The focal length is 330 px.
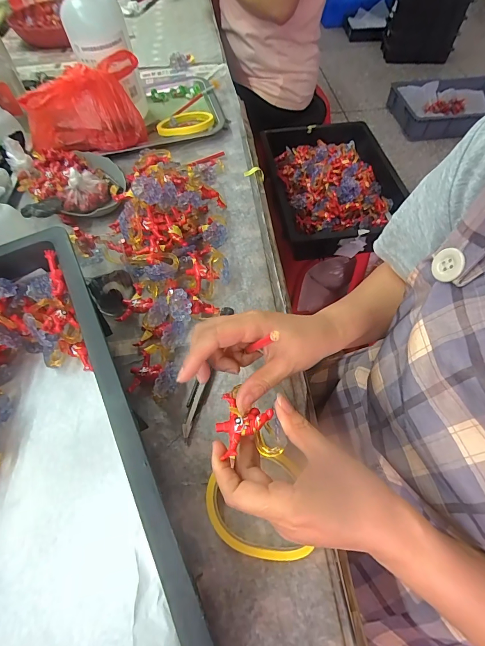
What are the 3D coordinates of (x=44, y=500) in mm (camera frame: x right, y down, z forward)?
(-175, 157, 293)

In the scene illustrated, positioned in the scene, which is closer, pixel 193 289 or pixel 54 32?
pixel 193 289

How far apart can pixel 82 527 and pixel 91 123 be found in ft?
1.875

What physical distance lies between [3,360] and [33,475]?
13.3 centimetres

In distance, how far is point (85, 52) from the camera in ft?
1.647

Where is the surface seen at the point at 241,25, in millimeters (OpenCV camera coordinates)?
(-2, -747, 826)

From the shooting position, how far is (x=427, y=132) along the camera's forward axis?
1.639m

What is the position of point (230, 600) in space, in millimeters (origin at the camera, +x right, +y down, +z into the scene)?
(-9, 219, 259)

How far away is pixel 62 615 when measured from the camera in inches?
9.81

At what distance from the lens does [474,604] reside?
20.7 centimetres

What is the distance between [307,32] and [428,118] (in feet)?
3.695

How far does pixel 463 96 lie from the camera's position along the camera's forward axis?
1.717m

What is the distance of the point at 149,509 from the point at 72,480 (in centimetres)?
12.9

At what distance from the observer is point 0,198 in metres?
0.499

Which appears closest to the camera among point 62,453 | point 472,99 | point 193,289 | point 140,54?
point 62,453

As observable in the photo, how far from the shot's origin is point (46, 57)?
77.1cm

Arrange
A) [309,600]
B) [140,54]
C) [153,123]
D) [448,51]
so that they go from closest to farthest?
[309,600], [153,123], [140,54], [448,51]

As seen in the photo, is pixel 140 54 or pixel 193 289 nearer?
pixel 193 289

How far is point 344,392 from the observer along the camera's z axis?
1.403 feet

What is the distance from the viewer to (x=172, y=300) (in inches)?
14.59

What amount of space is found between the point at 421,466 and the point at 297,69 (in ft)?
3.370

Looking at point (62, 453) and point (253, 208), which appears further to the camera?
point (253, 208)

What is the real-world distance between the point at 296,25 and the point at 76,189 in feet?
2.432
